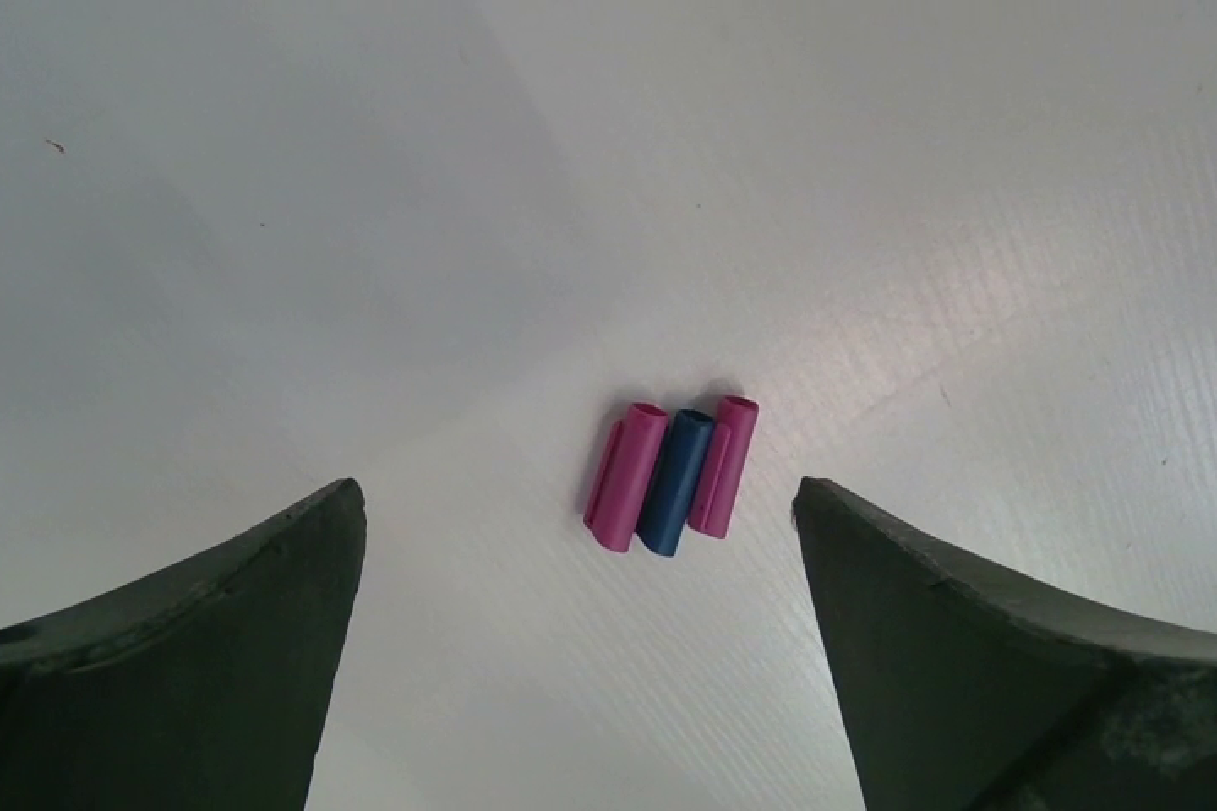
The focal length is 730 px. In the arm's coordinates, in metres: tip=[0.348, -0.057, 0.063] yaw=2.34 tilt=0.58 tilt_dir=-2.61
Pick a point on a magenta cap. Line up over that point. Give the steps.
Magenta cap: at (633, 443)
Going straight down, the gripper lands at: (555, 413)
Gap right in the picture ~ 0.020 m
Gap up in the picture ~ -0.008 m
Picture right, in the arm's axes = (cos(yaw), sin(yaw)) = (cos(2.34), sin(2.34)) = (-0.696, 0.718)
Picture up, in the arm's axes = (-sin(yaw), cos(yaw)) = (-0.718, -0.696)
Move = gap right * picture right + gap up * picture up = 0.020 * (-0.696, 0.718) + (-0.008) * (-0.718, -0.696) = (-0.008, 0.020) m
New position = tip + move = (0.348, -0.057) + (-0.008, 0.020) = (0.340, -0.037) m
Distance to move = sqrt((-0.008)**2 + 0.020**2) = 0.022 m
Lined up to begin with (within 0.02 m)? 0.022 >= 0.02, so no
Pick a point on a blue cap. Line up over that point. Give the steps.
Blue cap: at (688, 440)
Going straight down, the gripper lands at: (555, 413)
Gap right in the picture ~ 0.035 m
Gap up in the picture ~ -0.008 m
Picture right, in the arm's axes = (cos(yaw), sin(yaw)) = (cos(2.34), sin(2.34)) = (-0.696, 0.718)
Picture up, in the arm's axes = (-sin(yaw), cos(yaw)) = (-0.718, -0.696)
Move = gap right * picture right + gap up * picture up = 0.035 * (-0.696, 0.718) + (-0.008) * (-0.718, -0.696) = (-0.019, 0.031) m
New position = tip + move = (0.348, -0.057) + (-0.019, 0.031) = (0.329, -0.026) m
Distance to move = sqrt((-0.019)**2 + 0.031**2) = 0.036 m
Lined up to begin with (within 0.02 m)? 0.036 >= 0.02, so no
